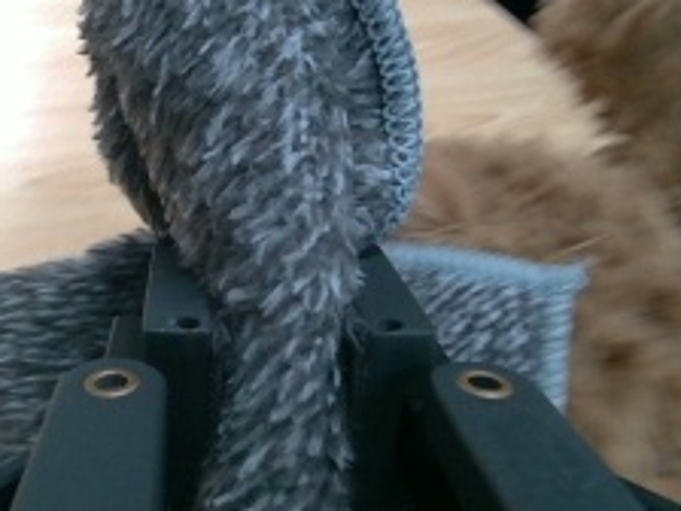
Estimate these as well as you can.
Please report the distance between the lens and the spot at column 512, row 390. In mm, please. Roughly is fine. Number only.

80

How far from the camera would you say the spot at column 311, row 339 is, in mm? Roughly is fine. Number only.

86

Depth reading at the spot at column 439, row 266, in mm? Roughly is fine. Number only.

148

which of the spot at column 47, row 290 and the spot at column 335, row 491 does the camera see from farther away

spot at column 47, row 290

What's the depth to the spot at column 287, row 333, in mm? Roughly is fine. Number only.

85

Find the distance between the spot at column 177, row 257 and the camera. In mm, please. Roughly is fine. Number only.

97

